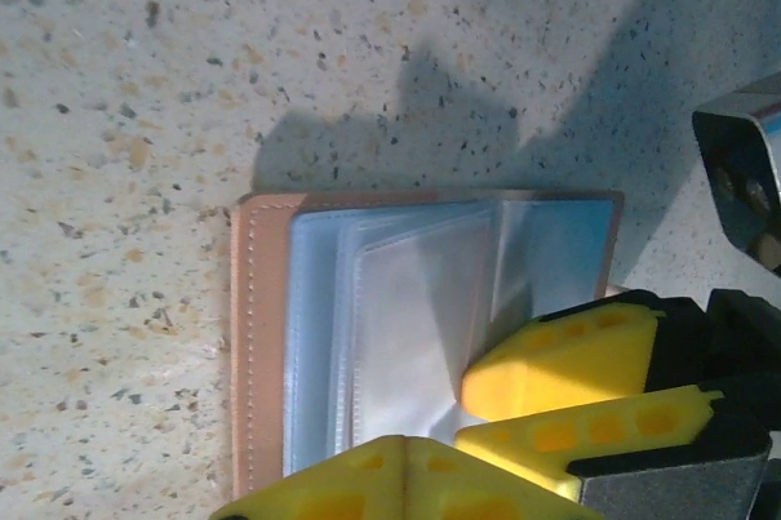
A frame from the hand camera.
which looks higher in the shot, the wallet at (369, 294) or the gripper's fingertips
the wallet at (369, 294)

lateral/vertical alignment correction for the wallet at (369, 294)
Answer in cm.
0.9 centimetres left and 1.0 centimetres up

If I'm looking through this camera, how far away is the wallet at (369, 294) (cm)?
13.0 centimetres

